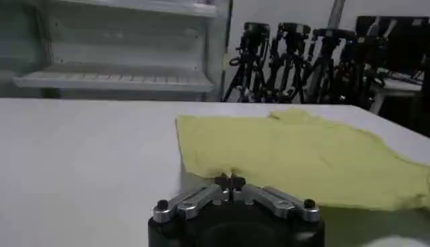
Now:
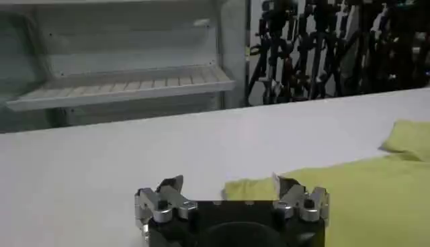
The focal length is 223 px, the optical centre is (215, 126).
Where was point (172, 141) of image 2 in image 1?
[157, 117]
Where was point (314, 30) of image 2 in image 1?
[285, 52]
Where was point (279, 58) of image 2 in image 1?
[253, 70]
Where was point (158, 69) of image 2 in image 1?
[149, 67]
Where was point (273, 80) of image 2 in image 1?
[247, 88]
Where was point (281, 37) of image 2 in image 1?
[257, 54]
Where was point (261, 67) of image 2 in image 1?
[238, 76]
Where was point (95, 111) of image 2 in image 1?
[87, 97]
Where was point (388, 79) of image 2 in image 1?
[338, 99]
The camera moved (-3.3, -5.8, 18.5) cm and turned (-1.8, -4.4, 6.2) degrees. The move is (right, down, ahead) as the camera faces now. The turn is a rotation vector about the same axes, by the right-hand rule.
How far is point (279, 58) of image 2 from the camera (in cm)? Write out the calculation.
Match in image 1: (253, 70)
Lens distortion: small
Without the rotation = (253, 70) rotated by (1.8, 4.4, -6.2) degrees = (264, 57)
Shift in x = 264 - 279 = -15 px
Pixels from centre = 264 - 215 = 49 px
Depth = (focal length * move right - pixels from centre * move ahead) / shift = (223 * (-3.3) - 49 * 18.5) / (-15) = (-735.9 - 906.5) / (-15) = -1642.4 / (-15) = 109.5 cm
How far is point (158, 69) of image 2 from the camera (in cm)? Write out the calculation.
Match in image 1: (149, 67)
Lens distortion: small
Without the rotation = (149, 67) rotated by (1.8, 4.4, -6.2) degrees = (161, 67)
Shift in x = 161 - 158 = 3 px, too small to triangulate
Depth: about 121.1 cm
